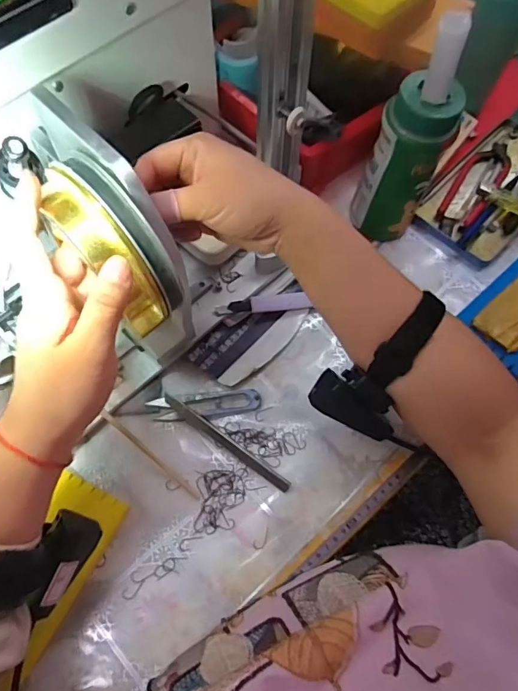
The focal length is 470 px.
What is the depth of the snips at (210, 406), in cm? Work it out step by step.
Edge pixels: (150, 411), (261, 401)
Physical size ~ 10.3 cm
Apparent size = sqrt((261 - 150)**2 + (411 - 401)**2) = 111 px
Distance = focal length * physical size / apparent size = 470 * 10.3 / 111 = 43.6 cm
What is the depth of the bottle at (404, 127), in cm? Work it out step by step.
Edge pixels: (471, 14), (355, 229)
Physical size ~ 21.8 cm
Apparent size = sqrt((471 - 355)**2 + (229 - 14)**2) = 244 px
Distance = focal length * physical size / apparent size = 470 * 21.8 / 244 = 42.0 cm
